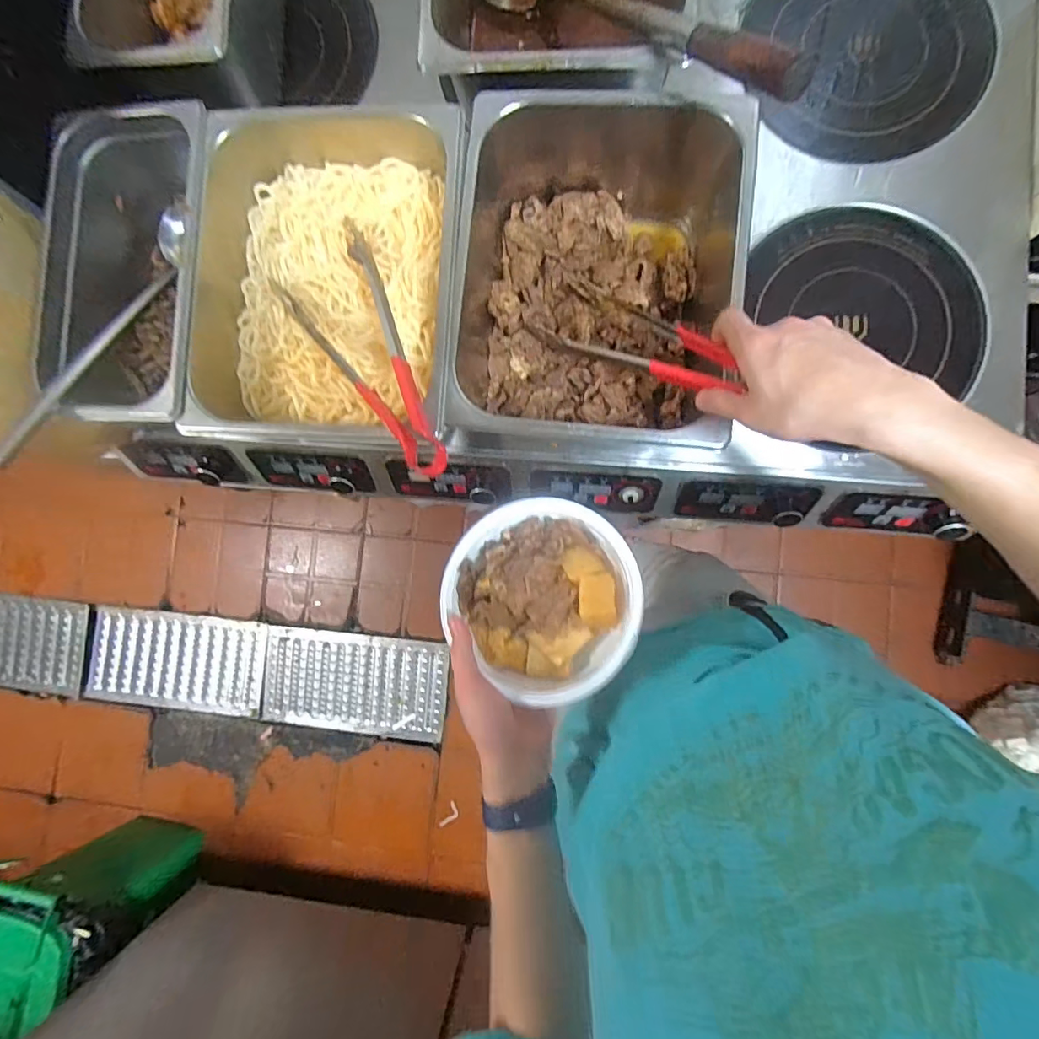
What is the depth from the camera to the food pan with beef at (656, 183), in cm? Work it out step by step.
Edge pixels: (604, 91), (604, 445)
True size across the view ~ 36.8 cm
Size in the image = 445 - 91 = 354 px
Focal length ~ 500 px
Depth = focal length * true size / size in the image = 500 * 36.8 / 354 = 52.0 cm
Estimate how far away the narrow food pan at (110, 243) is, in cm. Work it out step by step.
Edge pixels: (130, 107), (104, 422)
True size across the view ~ 33.9 cm
Size in the image = sqrt((130 - 104)**2 + (422 - 107)**2) = 316 px
Depth = focal length * true size / size in the image = 500 * 33.9 / 316 = 53.6 cm
